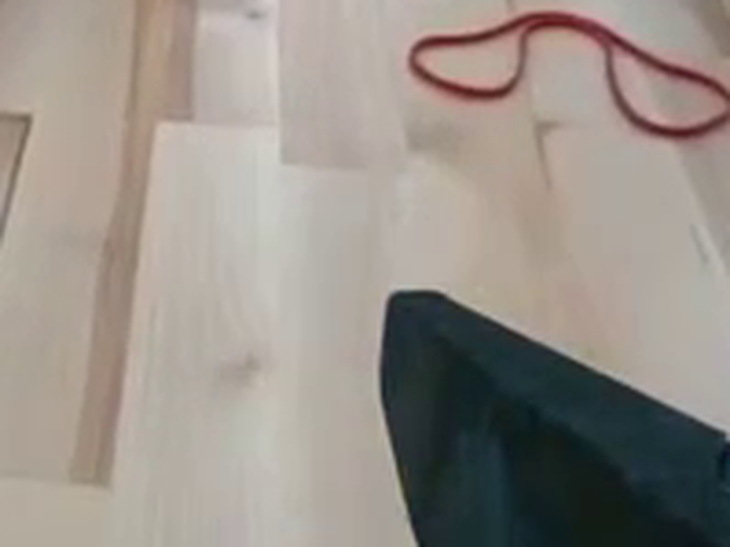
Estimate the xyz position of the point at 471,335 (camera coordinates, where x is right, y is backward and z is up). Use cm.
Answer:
(0.8, -10.1, -0.5)

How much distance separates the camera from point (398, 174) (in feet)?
1.35

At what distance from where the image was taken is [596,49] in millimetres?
481

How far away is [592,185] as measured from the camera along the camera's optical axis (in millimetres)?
421

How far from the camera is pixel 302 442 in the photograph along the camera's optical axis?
0.33 m

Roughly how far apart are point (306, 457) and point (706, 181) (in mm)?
182

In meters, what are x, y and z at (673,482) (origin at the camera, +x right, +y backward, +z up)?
(0.017, -0.078, -0.012)

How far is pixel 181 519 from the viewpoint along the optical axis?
30.3 cm

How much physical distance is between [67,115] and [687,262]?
0.20 meters

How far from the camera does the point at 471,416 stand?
3.75 inches

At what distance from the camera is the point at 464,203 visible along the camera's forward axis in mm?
406

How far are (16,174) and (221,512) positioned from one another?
0.474 ft

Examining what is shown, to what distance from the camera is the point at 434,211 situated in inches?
15.77

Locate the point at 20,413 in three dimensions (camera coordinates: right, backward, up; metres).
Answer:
(-0.093, -0.317, -0.039)

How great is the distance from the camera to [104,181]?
0.39 m

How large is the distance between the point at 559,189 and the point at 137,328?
0.15 metres
